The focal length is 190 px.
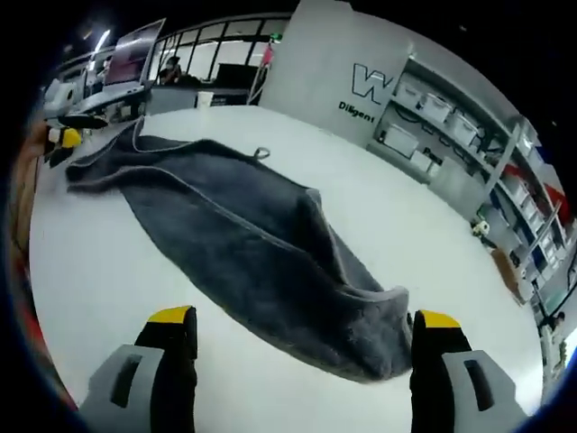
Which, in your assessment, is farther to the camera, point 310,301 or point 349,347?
point 310,301

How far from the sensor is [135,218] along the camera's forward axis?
0.18 m

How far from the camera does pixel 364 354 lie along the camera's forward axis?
13.4 centimetres

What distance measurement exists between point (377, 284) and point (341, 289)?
0.10 meters

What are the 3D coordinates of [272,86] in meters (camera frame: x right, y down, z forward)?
(-0.390, -2.029, 2.247)

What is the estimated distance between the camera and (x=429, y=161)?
1738 mm

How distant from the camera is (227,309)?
148mm

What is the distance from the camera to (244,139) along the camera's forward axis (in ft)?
1.54

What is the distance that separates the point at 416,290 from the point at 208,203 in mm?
328

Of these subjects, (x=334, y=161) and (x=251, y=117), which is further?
(x=251, y=117)

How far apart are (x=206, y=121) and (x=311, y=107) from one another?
7.570ft

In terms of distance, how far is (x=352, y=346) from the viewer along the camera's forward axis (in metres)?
0.13

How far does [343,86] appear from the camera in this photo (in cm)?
204.7

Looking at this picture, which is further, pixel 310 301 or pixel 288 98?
pixel 288 98

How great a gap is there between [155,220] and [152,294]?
9.5 centimetres

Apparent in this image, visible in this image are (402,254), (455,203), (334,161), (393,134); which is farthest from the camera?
(393,134)

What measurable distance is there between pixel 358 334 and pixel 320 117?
2792mm

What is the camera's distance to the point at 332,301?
0.14 metres

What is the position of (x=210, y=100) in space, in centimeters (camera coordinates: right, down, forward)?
(-38.6, -53.8, 63.4)

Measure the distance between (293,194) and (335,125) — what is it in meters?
2.52

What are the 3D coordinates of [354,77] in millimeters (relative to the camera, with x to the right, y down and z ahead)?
(745, -1975, 1916)

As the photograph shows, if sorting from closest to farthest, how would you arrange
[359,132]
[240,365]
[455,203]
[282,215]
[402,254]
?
[240,365], [282,215], [402,254], [455,203], [359,132]

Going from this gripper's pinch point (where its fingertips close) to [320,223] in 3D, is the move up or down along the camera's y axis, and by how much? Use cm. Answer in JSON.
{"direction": "up", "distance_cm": 5.6}

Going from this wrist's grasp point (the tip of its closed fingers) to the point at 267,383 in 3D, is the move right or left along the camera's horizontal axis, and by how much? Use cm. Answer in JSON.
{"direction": "left", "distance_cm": 3.7}

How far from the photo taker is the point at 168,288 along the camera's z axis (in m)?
0.14

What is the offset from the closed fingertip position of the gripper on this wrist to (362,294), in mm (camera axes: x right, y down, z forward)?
(37, -1, 6)

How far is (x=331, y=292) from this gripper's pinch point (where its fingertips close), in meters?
0.02
